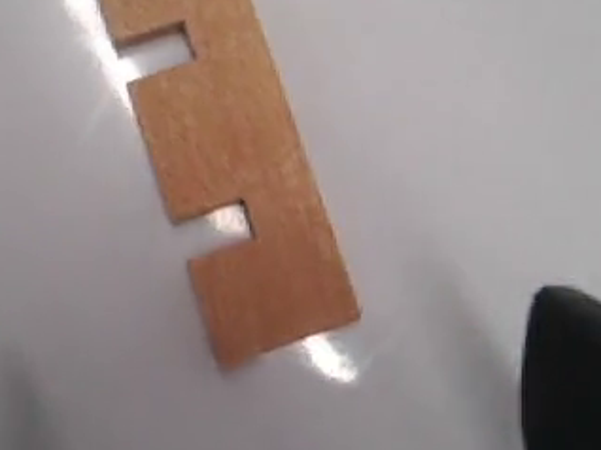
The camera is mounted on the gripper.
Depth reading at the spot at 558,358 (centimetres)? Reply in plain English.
About 11.2 cm.
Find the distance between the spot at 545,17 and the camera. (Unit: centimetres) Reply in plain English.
Approximately 16.8 cm.
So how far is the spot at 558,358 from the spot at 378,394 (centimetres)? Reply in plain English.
5.5 cm
